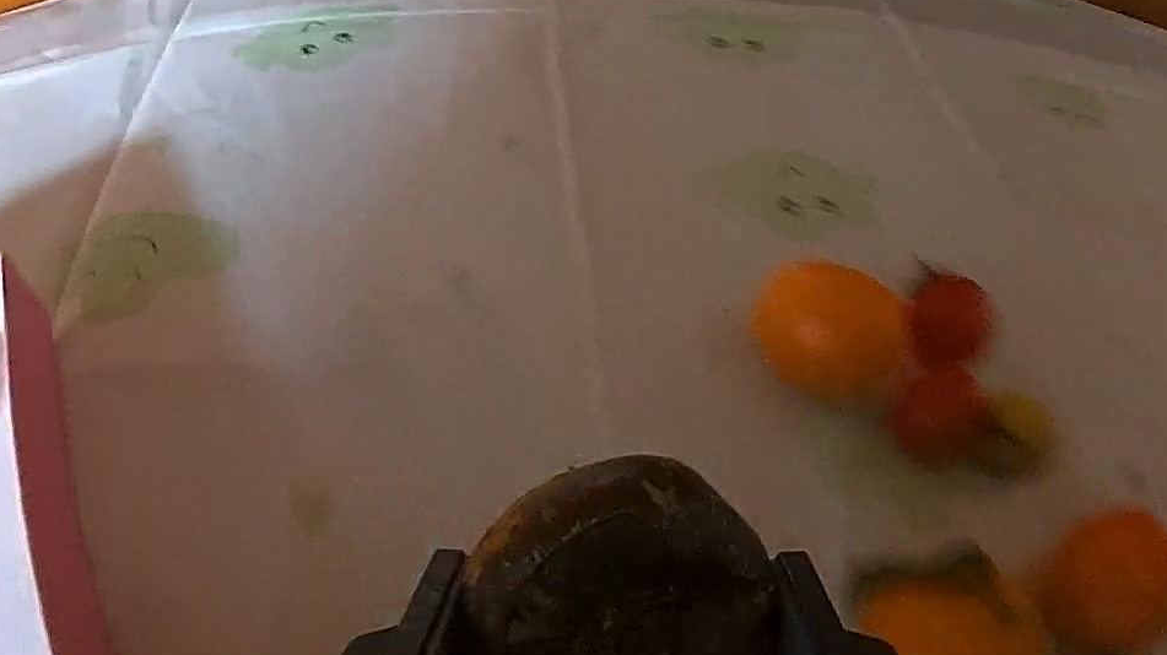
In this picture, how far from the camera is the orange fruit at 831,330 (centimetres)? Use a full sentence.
The depth of the orange fruit at 831,330 is 18.4 centimetres.
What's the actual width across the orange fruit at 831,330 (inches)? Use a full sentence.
The breadth of the orange fruit at 831,330 is about 1.6 inches.
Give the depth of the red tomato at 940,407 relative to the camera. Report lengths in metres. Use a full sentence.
Relative to the camera, the red tomato at 940,407 sits at a depth of 0.183 metres.
